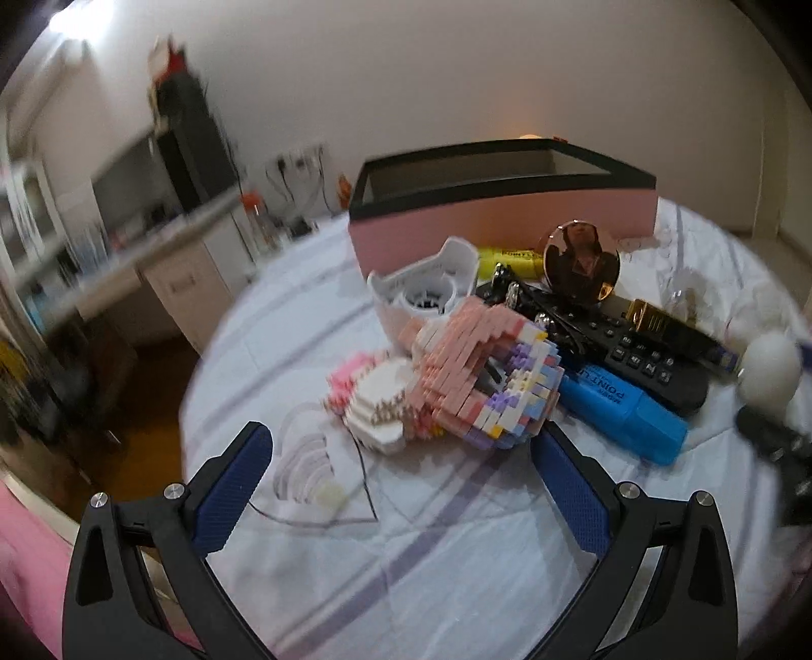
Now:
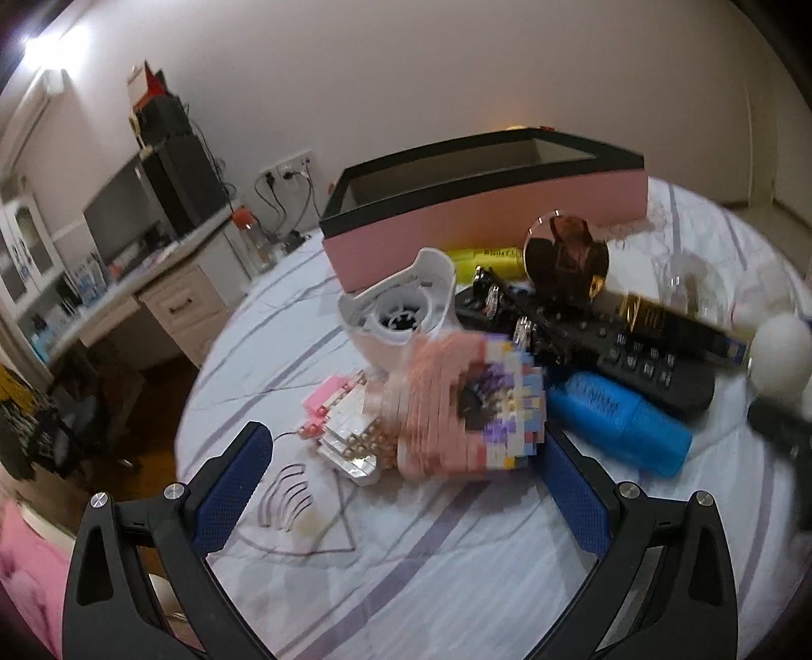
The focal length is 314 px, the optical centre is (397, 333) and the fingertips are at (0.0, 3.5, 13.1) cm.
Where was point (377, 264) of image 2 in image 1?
[399, 253]
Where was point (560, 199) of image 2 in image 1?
[574, 210]
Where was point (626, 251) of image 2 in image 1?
[633, 263]
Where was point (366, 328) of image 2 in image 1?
[397, 304]
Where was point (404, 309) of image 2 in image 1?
[427, 295]
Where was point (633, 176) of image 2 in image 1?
[644, 195]
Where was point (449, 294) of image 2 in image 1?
[470, 285]
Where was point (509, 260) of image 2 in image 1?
[525, 261]
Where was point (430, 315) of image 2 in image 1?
[453, 299]
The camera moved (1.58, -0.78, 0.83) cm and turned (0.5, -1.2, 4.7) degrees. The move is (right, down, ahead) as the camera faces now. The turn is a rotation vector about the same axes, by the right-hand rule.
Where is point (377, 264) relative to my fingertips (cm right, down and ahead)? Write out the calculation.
Same point in image 1: (399, 253)
Lens distortion: small
With the camera's turn undone = (399, 253) rotated by (-0.5, 1.2, -4.7) degrees = (399, 256)
Shift in x = 399 - 377 = 22 px
Pixels from centre = 399 - 397 = 2 px
Depth = (focal length * move right - pixels from centre * move ahead) / shift = (314 * 1.58 - 2 * 0.83) / 22 = (496.12 - 1.66) / 22 = 494.46 / 22 = 22.5 cm
Right of the camera = (x - centre x) * depth / focal length = (377 - 397) * 22.5 / 314 = -1.4 cm
Down from the camera = (y - centre y) * depth / focal length = (264 - 333) * 22.5 / 314 = -4.9 cm
From the fingertips = (right, down, depth) - fingertips = (-1.4, -4.9, 22.5) - (0.0, 3.5, 13.1) = (-1.4, -8.4, 9.4) cm
Between the fingers? no
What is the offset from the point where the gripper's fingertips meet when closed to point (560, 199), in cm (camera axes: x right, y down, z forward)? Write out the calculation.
Same point in image 1: (574, 210)
Lens distortion: too large to triangulate
Estimated depth: about 20.2 cm
Right of the camera: about 12.5 cm
Down from the camera: about -10.3 cm
From the fingertips = (right, down, depth) - fingertips = (12.5, -10.3, 20.2) - (0.0, 3.5, 13.1) = (12.5, -13.8, 7.1) cm
Between the fingers? no
